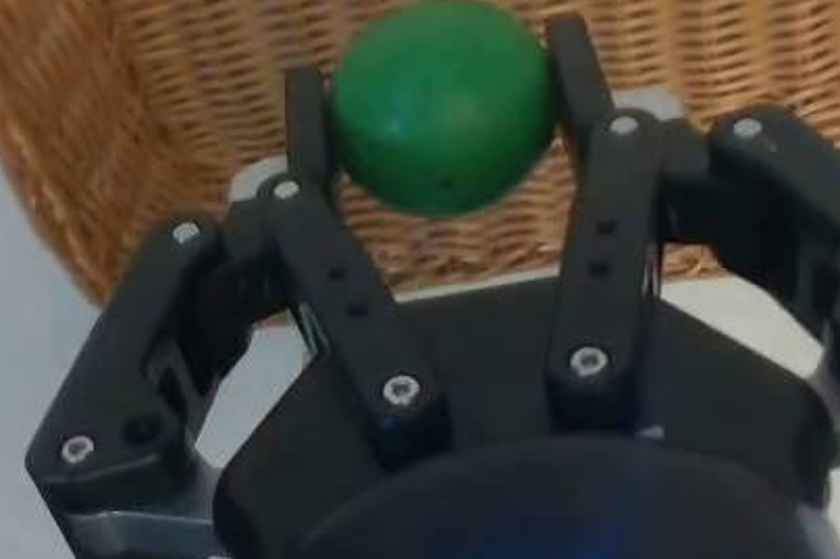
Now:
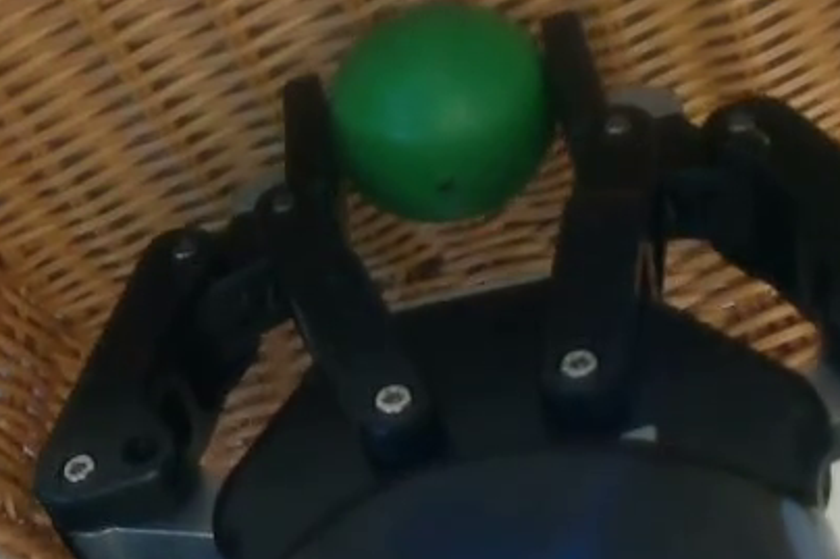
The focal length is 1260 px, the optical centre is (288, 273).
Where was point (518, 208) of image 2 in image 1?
hidden
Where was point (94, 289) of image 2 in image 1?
[195, 108]
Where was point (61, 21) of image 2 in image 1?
out of view
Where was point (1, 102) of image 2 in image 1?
out of view
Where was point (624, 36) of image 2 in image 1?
out of view
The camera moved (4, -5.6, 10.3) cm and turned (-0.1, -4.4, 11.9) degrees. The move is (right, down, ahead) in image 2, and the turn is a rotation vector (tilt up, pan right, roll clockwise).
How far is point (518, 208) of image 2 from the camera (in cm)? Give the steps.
In image 1: hidden, so can't triangulate
Estimated depth ≈ 31.1 cm
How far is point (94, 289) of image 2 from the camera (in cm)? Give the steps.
In image 1: (195, 108)
Lens distortion: small
Corrected for the turn = (195, 108) rotated by (0.1, 4.4, -11.9) degrees = (259, 119)
Disparity in y = 119 - 289 = -170 px
Pixels from centre = 119 - 273 = -154 px
Depth = (focal length * move down - pixels from centre * move ahead) / disparity = (1260 * (-5.6) - (-154) * 10.3) / (-170) = (-7056 - (-1586.2)) / (-170) = -5469.8 / (-170) = 32.2 cm
